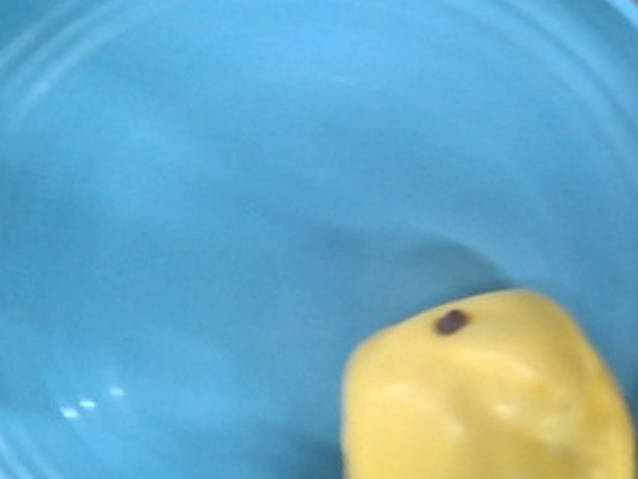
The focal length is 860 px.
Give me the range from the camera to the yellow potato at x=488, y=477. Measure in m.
0.16
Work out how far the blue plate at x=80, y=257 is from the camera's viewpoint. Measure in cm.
20
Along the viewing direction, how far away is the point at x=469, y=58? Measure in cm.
17
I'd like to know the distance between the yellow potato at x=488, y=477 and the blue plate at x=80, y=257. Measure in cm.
10
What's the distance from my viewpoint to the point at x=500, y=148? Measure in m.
0.18
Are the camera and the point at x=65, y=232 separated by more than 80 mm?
Yes.
